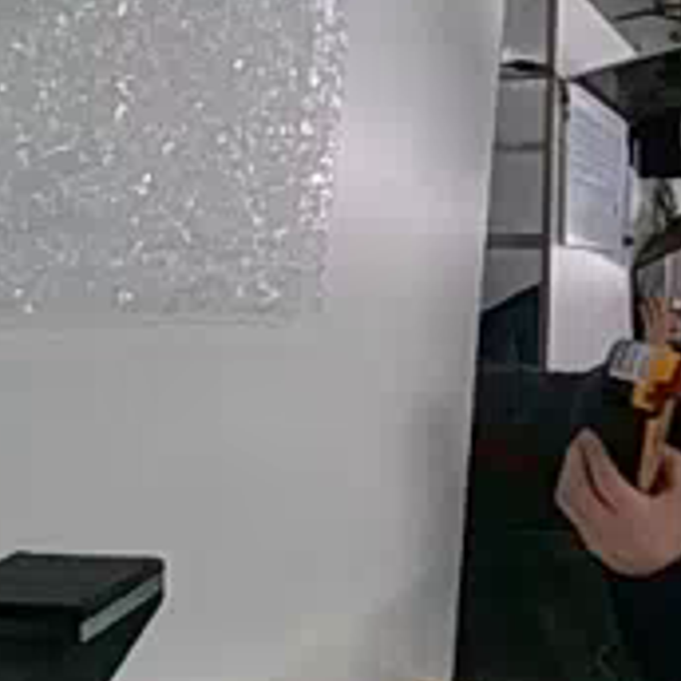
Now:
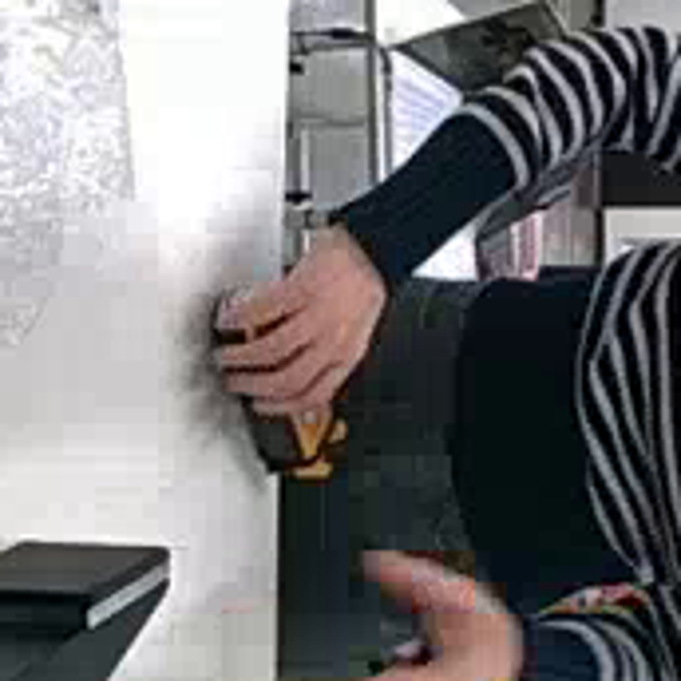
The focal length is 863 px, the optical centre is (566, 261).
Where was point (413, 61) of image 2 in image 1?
[588, 92]
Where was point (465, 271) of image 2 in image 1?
[621, 297]
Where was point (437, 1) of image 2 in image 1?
[611, 35]
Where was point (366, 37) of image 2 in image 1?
[546, 69]
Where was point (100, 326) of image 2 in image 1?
[344, 332]
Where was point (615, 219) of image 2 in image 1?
out of view
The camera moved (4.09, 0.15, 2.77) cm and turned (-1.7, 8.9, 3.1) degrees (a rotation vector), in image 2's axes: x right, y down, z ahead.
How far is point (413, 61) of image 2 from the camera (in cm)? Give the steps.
Match in image 1: (588, 92)
Lens distortion: small
Corrected for the turn = (588, 92) rotated by (1.7, -8.9, -3.1) degrees = (443, 66)
Disparity in x = 443 − 413 = 30 px
Pixels from centre = 443 − 566 = -123 px
Depth = (focal length × move right − pixels from centre × move ahead) / disparity = (863 × 4.09 − (-123) × 2.77) / 30 = (3529.67 − (-340.71)) / 30 = 3870.38 / 30 = 129.0 cm
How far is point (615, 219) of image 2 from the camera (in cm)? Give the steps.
Match in image 1: out of view, so can't triangulate
Depth ≈ 788.4 cm
